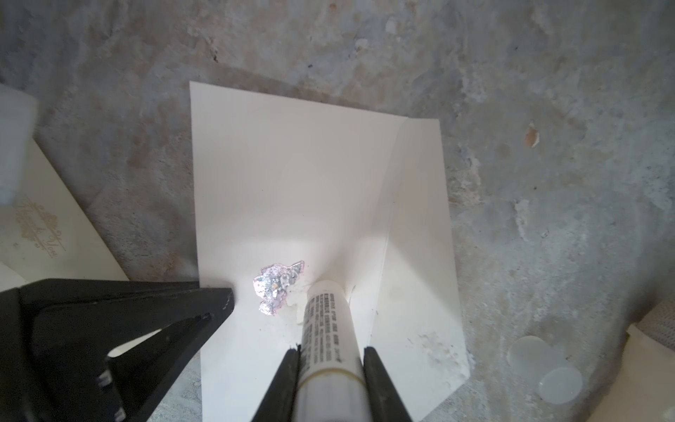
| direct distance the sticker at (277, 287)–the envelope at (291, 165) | 7 cm |
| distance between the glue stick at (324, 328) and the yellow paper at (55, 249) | 17 cm |
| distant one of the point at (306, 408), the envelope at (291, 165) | The envelope at (291, 165) |
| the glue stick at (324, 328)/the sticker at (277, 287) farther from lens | The sticker |
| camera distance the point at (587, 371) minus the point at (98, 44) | 4 cm |
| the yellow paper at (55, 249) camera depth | 14 cm |
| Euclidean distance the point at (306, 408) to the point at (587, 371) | 21 cm |
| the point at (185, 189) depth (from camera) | 14 cm |
